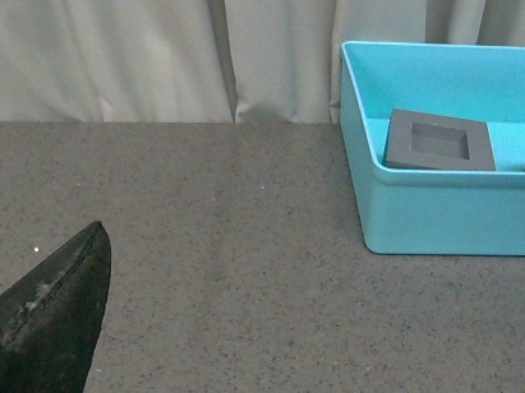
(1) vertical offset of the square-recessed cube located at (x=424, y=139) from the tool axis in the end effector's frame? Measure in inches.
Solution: Shift 6.6 in down.
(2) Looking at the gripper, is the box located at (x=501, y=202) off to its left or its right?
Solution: right
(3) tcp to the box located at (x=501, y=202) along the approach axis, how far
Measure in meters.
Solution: Roughly 0.247 m.
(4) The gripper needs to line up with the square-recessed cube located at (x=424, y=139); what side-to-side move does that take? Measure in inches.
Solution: About 5.3 in right.
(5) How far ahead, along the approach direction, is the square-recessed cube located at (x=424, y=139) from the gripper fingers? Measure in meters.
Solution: 0.331 m from the fingertips.
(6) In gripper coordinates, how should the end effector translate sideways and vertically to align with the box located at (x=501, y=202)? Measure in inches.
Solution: Move the gripper 6.9 in right and 7.0 in down.
